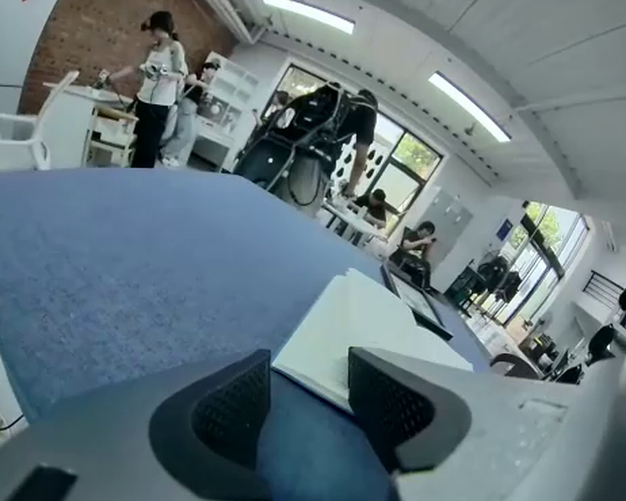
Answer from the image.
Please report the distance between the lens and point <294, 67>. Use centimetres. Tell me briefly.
315 centimetres.
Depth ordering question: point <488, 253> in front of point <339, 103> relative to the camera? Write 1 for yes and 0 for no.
0
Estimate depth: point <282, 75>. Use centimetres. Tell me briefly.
312 centimetres.
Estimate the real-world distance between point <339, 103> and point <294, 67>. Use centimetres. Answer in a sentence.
The distance is about 371 centimetres.
